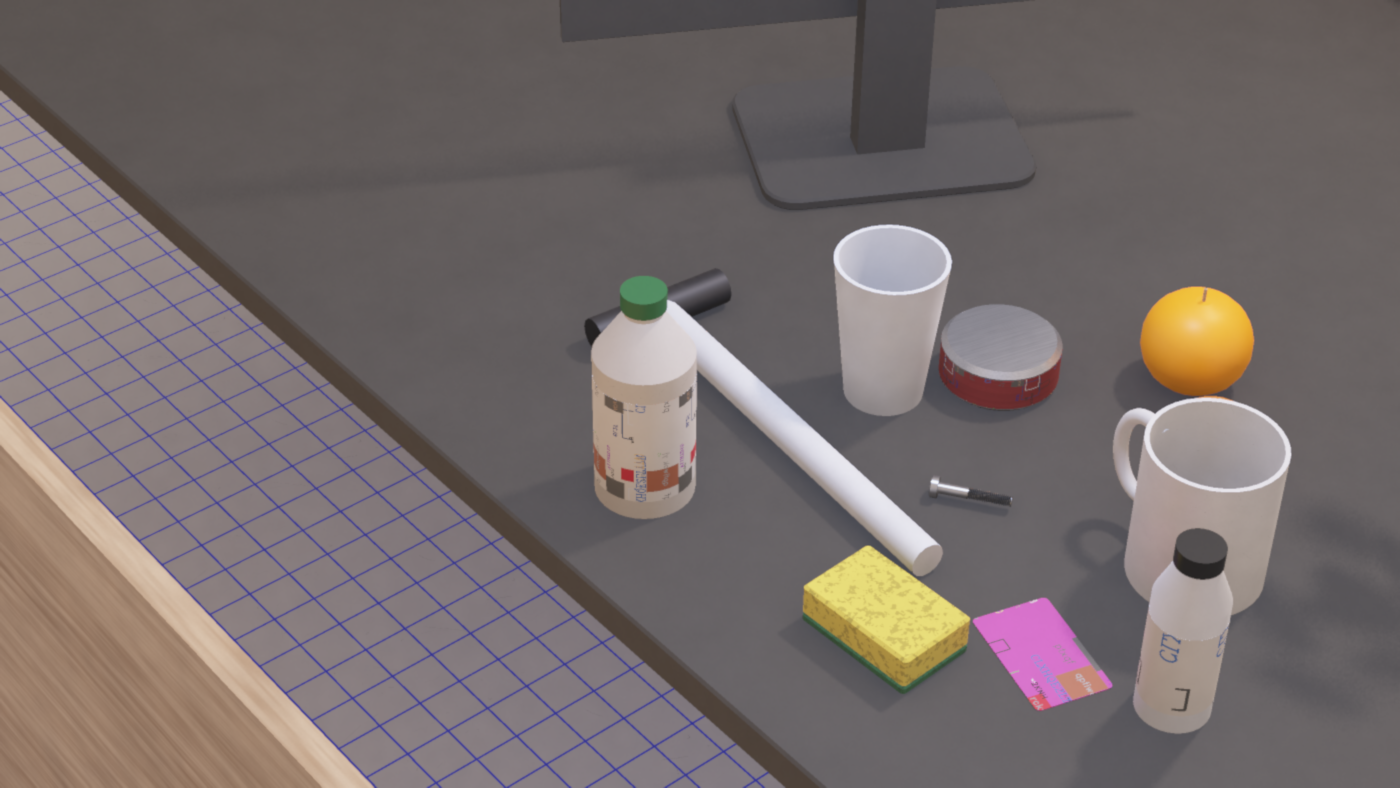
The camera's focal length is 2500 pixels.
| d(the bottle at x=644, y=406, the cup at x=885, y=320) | 19 cm. |
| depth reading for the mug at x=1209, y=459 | 162 cm. |
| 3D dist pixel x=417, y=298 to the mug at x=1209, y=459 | 59 cm. |
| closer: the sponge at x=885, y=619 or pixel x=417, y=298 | The sponge at x=885, y=619. |
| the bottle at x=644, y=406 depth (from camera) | 159 cm. |
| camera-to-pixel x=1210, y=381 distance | 172 cm. |
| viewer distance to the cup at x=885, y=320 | 168 cm. |
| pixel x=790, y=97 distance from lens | 204 cm. |
